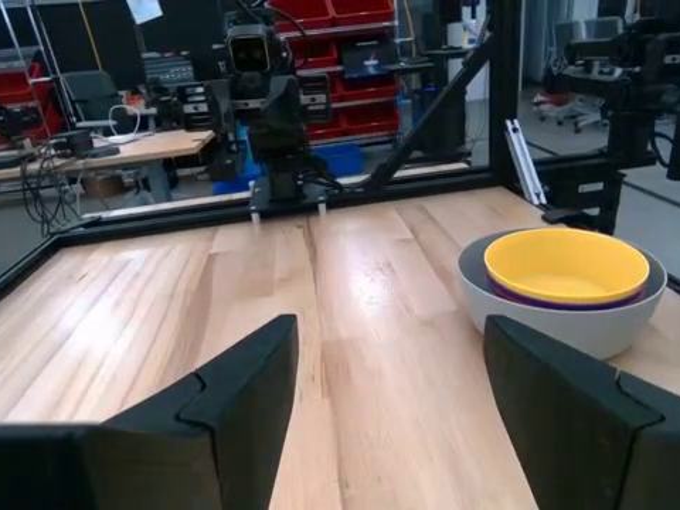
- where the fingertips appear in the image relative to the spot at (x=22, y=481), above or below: above
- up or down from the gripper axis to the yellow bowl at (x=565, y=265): down
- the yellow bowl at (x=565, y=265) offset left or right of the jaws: right by 17.5 cm
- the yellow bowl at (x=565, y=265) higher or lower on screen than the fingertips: higher
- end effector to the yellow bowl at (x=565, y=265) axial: 27.6 cm
